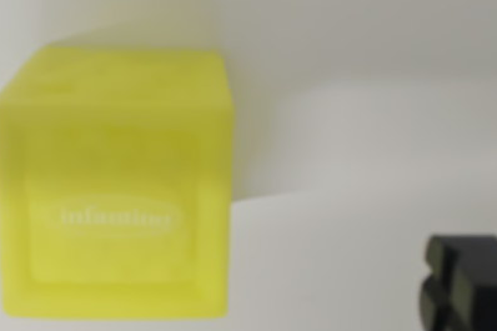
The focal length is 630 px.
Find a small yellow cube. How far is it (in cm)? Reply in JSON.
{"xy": [114, 138], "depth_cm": 14.9}
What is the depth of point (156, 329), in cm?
21.9
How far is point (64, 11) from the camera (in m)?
0.19
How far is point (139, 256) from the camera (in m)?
0.15
